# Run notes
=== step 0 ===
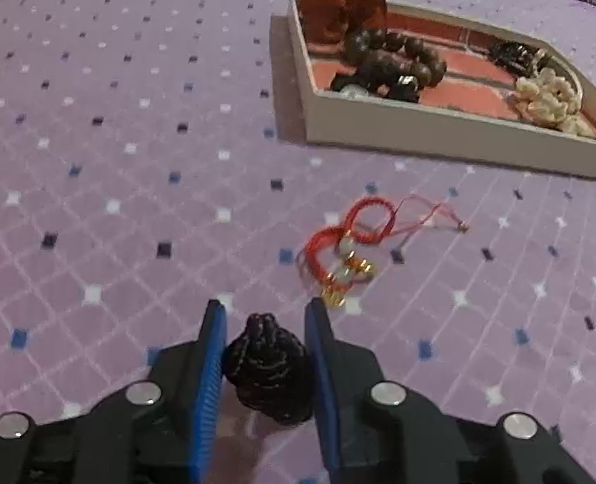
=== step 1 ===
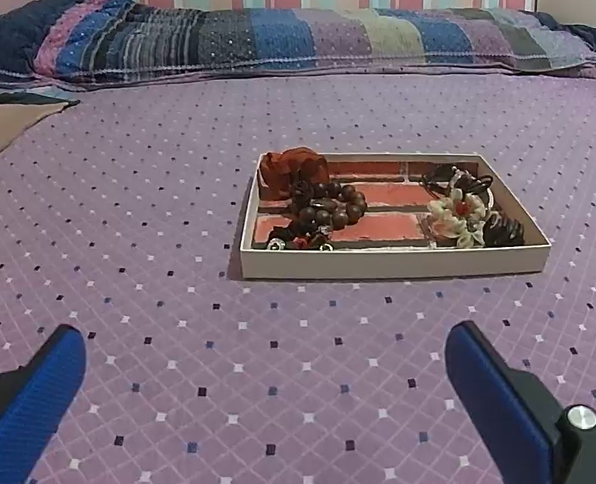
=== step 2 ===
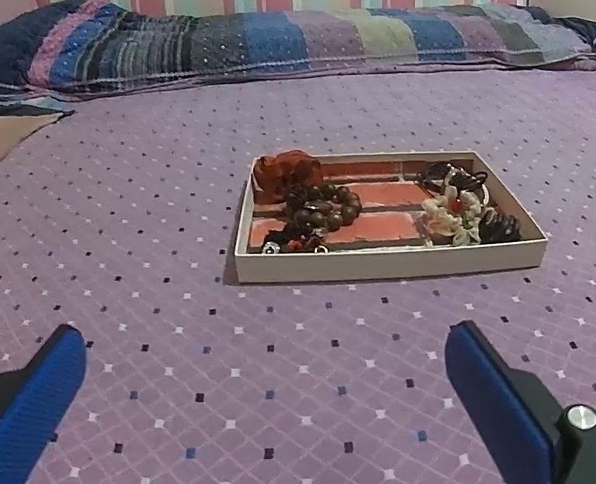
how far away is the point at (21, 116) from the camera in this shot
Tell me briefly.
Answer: Approximately 93 centimetres.
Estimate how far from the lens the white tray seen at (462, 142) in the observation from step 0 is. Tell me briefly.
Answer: It's about 28 centimetres away.
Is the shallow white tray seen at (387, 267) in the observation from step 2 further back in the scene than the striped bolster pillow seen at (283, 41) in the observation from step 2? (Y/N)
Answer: N
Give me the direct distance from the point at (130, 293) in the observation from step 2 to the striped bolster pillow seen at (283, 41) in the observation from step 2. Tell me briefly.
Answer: Best guess: 97 centimetres.
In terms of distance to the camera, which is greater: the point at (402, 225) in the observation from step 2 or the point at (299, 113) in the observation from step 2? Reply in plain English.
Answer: Looks like the point at (299, 113) in the observation from step 2.
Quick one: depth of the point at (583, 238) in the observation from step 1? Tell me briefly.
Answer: Estimated at 50 centimetres.
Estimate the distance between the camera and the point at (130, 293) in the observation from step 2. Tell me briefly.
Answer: Around 43 centimetres.
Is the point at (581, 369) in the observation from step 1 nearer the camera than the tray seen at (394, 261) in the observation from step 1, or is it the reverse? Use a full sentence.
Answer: The nearer one is the point at (581, 369) in the observation from step 1.
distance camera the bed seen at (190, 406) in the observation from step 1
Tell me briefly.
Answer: 31 centimetres.
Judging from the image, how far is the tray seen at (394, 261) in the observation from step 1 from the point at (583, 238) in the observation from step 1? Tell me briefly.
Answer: Best guess: 29 centimetres.
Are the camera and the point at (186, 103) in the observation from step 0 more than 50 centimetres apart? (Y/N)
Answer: N
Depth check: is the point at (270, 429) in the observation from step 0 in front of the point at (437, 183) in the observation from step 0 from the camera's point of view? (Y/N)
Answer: Y
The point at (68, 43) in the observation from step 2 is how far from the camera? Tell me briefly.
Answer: Looks like 118 centimetres.
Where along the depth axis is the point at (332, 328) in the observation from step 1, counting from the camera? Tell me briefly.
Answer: Around 39 centimetres.
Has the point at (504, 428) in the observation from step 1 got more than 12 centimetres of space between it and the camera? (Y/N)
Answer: N
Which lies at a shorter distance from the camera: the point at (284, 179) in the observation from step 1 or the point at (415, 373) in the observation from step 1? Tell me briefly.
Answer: Closer: the point at (415, 373) in the observation from step 1
